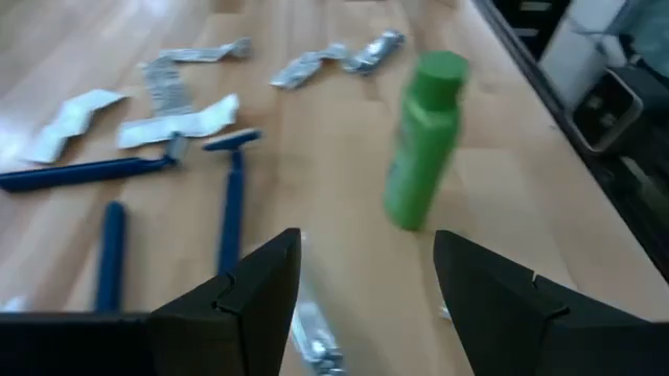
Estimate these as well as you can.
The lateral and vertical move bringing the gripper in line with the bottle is twenty-eight millimetres to the right and twenty-four millimetres up.
